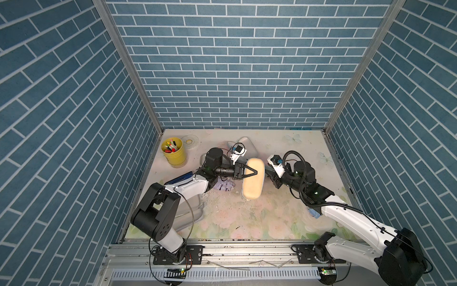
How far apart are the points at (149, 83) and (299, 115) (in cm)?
94.9
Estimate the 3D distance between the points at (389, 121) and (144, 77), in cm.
123.1
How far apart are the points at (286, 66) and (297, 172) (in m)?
0.60
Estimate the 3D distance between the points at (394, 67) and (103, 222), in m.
1.39
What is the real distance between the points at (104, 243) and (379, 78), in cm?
143.2
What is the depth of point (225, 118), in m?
1.20
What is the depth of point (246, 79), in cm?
98.2
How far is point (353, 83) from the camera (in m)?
0.98
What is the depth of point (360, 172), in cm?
94.3
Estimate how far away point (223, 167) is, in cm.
73.1
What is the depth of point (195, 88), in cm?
102.3
